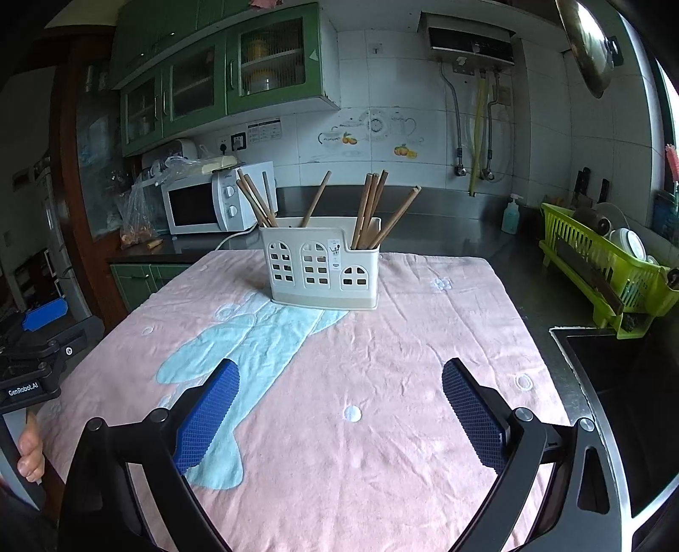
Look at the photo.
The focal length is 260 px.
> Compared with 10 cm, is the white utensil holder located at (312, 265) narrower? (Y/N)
N
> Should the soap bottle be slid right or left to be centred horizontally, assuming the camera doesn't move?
left
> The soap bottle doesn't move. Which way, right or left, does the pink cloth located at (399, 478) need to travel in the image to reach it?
right
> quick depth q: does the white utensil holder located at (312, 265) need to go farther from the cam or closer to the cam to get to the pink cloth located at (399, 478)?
closer
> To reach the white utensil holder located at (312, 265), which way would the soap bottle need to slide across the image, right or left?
left
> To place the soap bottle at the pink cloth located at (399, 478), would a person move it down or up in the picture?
down
